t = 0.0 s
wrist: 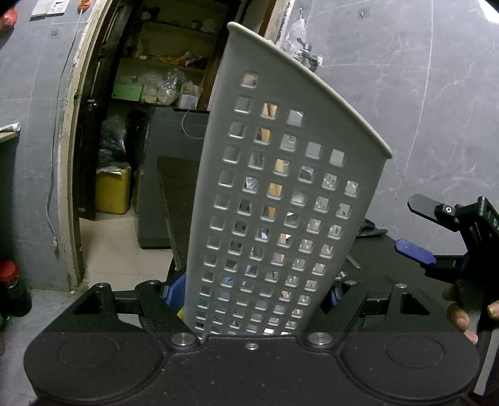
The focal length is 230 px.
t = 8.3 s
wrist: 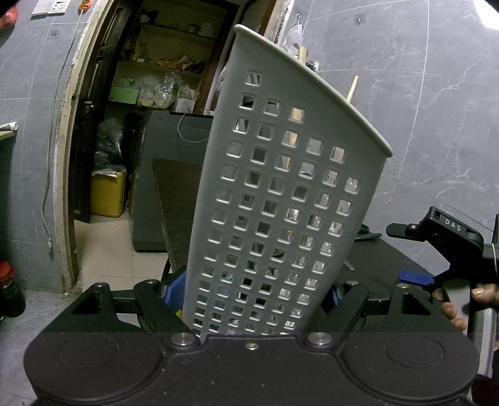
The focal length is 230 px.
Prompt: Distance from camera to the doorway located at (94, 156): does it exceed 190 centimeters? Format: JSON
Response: {"answer": false}

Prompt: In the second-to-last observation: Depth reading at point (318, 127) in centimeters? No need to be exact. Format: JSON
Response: {"answer_cm": 8}

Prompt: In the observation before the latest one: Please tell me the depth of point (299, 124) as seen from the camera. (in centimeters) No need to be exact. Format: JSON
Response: {"answer_cm": 8}

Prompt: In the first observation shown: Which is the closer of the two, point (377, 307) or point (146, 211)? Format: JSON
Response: {"answer": "point (377, 307)"}

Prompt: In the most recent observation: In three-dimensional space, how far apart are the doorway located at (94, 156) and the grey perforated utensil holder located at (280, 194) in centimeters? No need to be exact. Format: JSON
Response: {"answer_cm": 169}

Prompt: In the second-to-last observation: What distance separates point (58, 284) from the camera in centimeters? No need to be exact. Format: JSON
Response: {"answer_cm": 81}

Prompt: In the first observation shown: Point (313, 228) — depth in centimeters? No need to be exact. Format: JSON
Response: {"answer_cm": 9}

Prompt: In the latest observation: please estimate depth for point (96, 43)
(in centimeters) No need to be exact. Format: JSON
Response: {"answer_cm": 57}

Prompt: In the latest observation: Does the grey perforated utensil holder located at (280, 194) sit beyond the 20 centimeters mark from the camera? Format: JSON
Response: {"answer": false}

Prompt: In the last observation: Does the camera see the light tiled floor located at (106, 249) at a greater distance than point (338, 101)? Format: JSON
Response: {"answer": true}

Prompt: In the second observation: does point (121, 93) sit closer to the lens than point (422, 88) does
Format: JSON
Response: {"answer": false}

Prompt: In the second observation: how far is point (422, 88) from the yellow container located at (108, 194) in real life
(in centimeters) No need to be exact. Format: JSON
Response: {"answer_cm": 183}

